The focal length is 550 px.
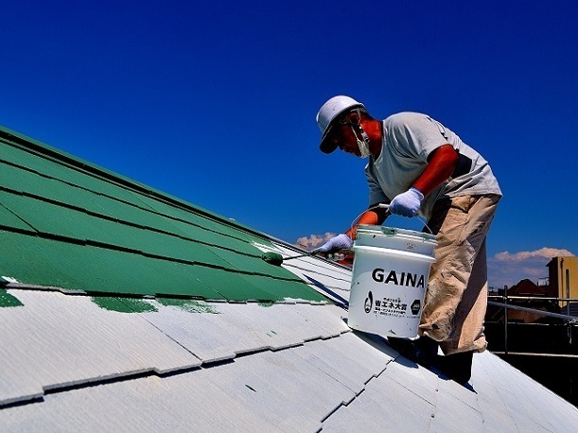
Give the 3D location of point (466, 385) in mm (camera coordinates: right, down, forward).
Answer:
(996, 945, 3013)

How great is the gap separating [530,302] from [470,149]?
14.8 metres

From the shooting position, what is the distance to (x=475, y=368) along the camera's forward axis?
3.82 m

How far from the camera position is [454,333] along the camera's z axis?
2.95 m

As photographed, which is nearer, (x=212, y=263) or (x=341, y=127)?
(x=212, y=263)

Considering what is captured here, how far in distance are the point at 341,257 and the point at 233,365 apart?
2192 mm

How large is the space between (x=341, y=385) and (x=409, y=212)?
122 cm

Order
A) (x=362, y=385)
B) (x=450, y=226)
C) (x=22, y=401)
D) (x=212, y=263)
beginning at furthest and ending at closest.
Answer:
(x=450, y=226) → (x=212, y=263) → (x=362, y=385) → (x=22, y=401)

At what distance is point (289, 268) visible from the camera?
384 centimetres

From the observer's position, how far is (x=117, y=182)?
3.25m

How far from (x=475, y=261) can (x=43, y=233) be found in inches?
94.4

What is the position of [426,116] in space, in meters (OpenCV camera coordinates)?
(0.75, -0.54, 2.93)

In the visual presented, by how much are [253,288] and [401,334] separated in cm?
76

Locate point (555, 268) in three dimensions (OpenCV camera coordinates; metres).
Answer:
(9.91, 1.91, 19.84)

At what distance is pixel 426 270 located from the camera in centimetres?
260

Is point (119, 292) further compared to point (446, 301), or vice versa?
point (446, 301)

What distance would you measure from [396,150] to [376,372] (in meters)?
1.35

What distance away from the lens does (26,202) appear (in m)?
1.74

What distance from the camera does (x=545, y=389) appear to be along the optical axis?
5.06 meters

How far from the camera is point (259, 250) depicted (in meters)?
3.89

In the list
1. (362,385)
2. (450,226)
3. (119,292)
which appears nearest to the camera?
(119,292)

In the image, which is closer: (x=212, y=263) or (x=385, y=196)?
(x=212, y=263)

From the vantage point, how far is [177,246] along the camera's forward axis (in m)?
2.47
